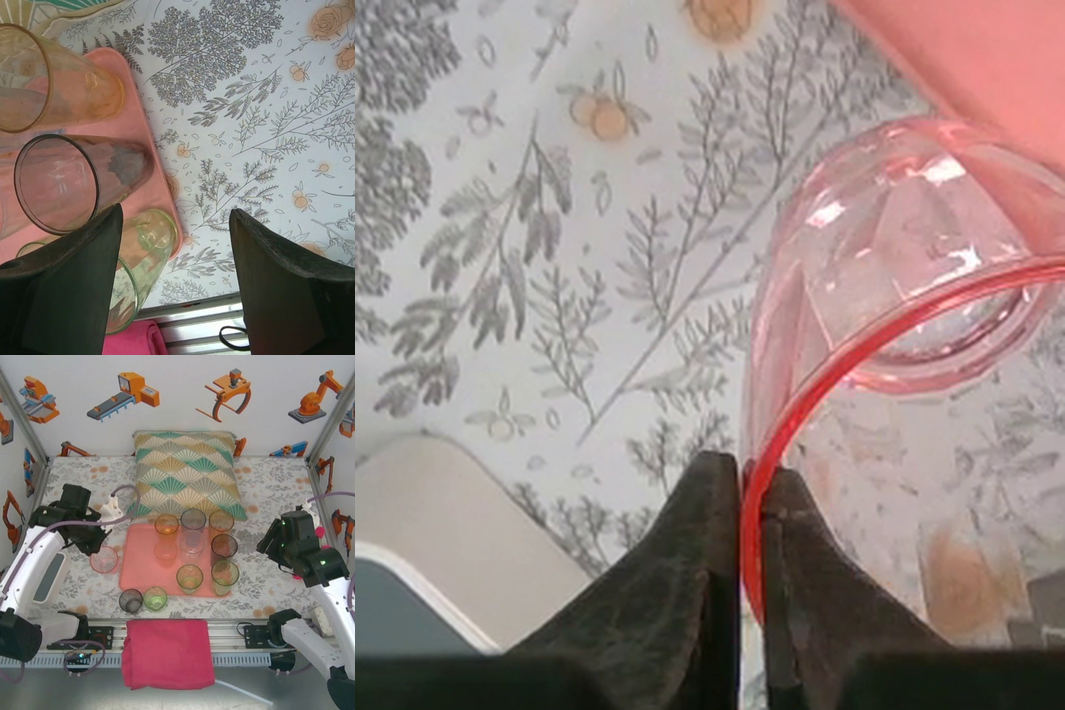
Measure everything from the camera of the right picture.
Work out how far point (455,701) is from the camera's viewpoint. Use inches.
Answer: About 1.3in
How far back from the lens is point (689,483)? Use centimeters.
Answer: About 13.3cm
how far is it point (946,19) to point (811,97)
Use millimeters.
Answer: About 40mm
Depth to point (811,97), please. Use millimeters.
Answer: About 276mm
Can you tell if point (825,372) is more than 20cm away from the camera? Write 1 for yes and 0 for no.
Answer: 0
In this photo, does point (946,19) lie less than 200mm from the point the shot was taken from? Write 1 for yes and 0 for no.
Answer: 0
